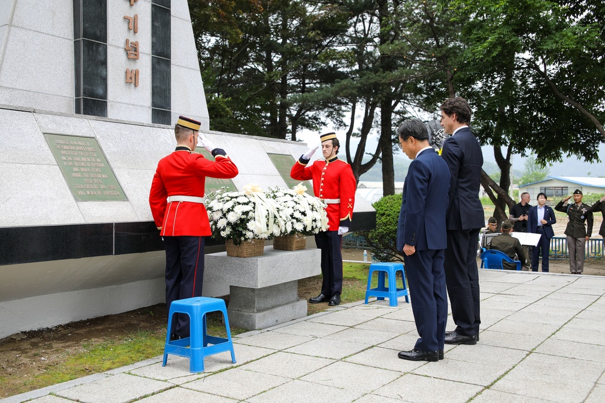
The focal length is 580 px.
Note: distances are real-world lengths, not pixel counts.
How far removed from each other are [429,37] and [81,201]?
48.1 feet

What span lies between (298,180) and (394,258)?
3610 millimetres

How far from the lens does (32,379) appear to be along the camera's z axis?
4.14 m

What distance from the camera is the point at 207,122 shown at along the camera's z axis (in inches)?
349

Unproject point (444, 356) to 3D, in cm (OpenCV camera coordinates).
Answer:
(112, 123, 458)

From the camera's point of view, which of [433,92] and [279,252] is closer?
[279,252]

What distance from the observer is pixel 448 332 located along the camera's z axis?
521 centimetres

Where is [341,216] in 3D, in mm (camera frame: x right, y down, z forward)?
(461, 179, 6844)

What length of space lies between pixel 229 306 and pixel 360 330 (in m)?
1.33

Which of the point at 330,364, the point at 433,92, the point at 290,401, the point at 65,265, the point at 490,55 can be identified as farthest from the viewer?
the point at 433,92

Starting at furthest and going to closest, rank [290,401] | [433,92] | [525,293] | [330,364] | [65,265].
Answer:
[433,92] > [525,293] > [65,265] > [330,364] > [290,401]

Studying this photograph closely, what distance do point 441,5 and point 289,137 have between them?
31.7ft

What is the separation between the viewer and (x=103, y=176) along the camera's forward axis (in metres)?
5.63

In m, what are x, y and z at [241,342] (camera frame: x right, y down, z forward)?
(-0.53, 1.22, 5.00)

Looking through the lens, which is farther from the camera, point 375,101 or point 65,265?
point 375,101

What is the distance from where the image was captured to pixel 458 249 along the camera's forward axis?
4.91 meters

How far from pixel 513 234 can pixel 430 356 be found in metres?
7.81

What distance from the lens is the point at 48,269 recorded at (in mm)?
5004

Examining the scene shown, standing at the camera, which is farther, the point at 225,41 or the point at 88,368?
the point at 225,41

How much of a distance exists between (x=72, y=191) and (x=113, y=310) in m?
1.42

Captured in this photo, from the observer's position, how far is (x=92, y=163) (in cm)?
565

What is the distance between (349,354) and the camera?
4.59m

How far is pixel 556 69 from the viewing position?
15.5m
